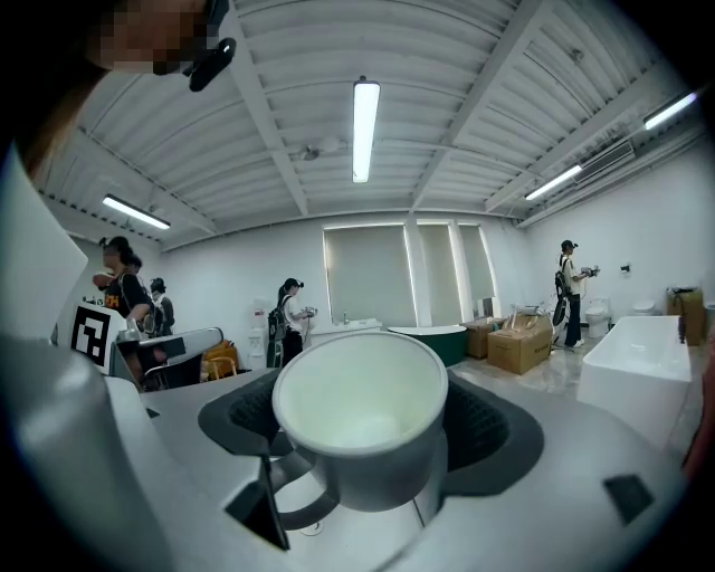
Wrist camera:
From the viewpoint of this photo, point 508,280 is 3.47 metres away.
Measured from the camera, point 509,256 sits behind point 351,192 by 0.61 metres.
Comparing point 506,209 with point 257,196, the nearer to the camera is point 257,196.
The range from the camera to point 402,284 is 3.51 metres.
The scene depth at point 356,213 is 3.49 metres.
Point 508,280 and point 506,209 sit about 1.88 metres from each other.
